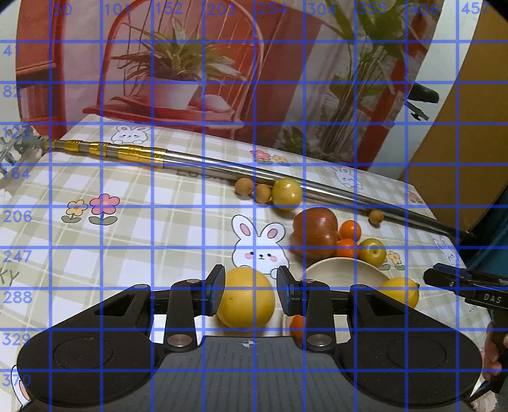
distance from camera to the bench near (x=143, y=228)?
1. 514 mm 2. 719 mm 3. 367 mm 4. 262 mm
4
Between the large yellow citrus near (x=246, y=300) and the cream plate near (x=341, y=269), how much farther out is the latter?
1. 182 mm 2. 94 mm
2
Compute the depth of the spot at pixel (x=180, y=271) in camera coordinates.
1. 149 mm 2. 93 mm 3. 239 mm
3
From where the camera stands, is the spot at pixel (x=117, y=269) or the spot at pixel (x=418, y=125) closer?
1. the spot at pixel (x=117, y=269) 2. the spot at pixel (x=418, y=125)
1
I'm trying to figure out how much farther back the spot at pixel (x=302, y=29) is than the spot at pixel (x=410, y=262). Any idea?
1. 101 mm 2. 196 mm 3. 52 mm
1
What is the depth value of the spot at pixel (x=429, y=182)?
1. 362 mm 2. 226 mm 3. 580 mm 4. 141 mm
3
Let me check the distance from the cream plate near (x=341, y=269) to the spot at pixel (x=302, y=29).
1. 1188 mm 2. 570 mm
2
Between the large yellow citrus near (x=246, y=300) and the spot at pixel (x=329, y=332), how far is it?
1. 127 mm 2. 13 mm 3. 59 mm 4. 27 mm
1
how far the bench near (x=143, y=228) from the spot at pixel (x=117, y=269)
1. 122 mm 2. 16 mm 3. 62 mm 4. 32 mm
3
